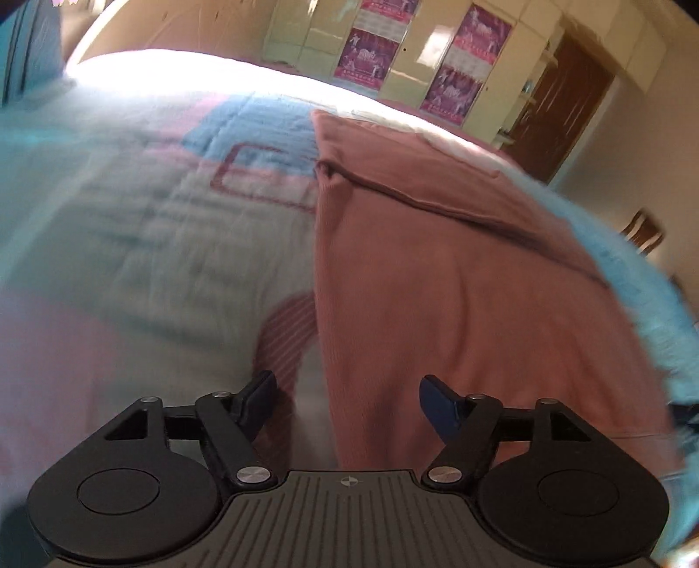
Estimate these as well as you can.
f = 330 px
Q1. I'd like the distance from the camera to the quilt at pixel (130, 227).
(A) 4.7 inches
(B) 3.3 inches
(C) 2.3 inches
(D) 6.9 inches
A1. (D)

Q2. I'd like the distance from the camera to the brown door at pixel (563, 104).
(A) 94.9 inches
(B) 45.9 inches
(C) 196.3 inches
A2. (A)

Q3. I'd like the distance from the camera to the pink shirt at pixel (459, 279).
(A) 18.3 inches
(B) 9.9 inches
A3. (B)

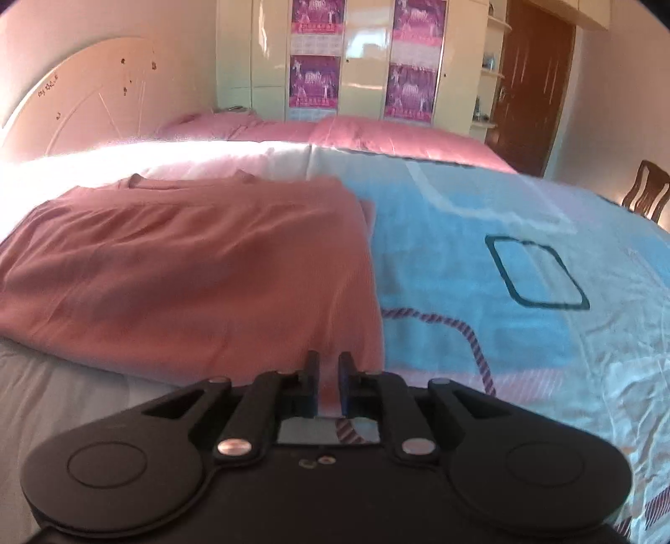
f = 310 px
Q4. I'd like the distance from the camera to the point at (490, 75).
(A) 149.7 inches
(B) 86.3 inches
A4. (B)

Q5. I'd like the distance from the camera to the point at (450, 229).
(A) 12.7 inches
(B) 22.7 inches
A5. (A)

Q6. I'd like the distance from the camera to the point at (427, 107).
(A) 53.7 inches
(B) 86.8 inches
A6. (B)

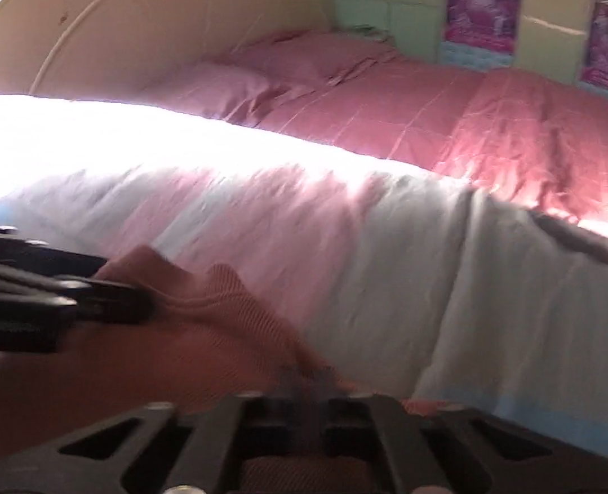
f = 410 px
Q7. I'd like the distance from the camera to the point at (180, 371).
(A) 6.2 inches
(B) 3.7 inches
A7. (A)

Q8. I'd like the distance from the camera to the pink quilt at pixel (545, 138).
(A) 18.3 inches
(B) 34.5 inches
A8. (B)

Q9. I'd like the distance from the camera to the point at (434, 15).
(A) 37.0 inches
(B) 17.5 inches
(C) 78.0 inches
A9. (C)

